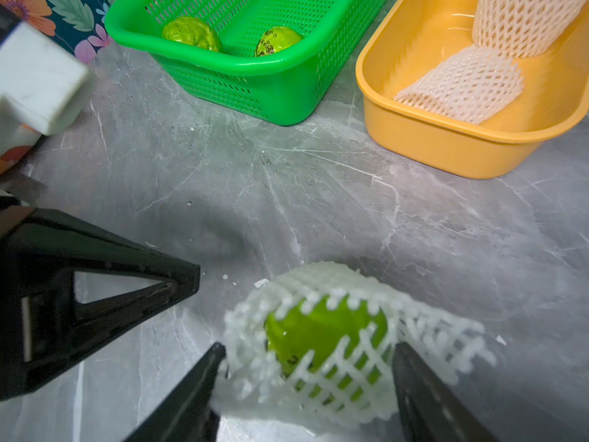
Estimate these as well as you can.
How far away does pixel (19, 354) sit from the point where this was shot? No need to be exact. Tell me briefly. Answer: The camera sees pixel (19, 354) at a depth of 10 centimeters.
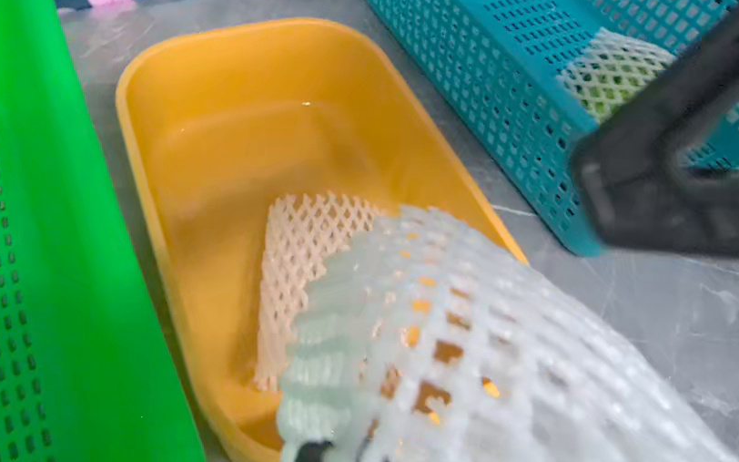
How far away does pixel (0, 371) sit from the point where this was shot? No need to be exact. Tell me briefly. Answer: The camera sees pixel (0, 371) at a depth of 29 centimeters.
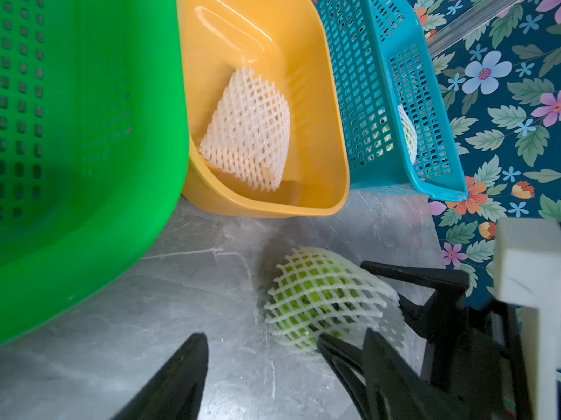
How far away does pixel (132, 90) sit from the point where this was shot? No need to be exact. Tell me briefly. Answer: The camera sees pixel (132, 90) at a depth of 9 centimeters.
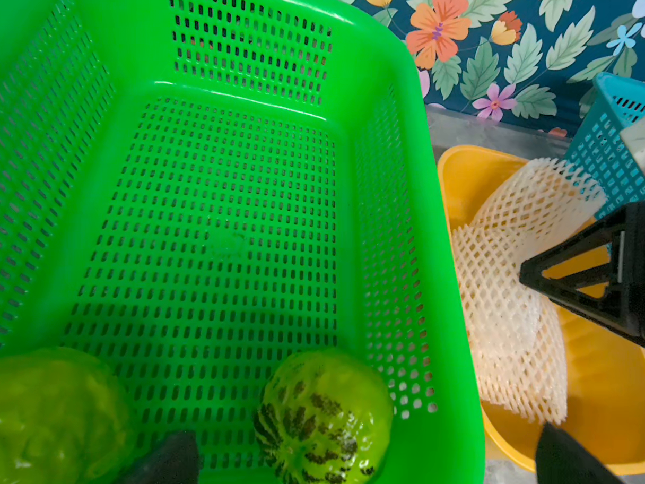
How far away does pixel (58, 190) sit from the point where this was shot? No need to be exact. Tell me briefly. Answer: The camera sees pixel (58, 190) at a depth of 27 centimeters.
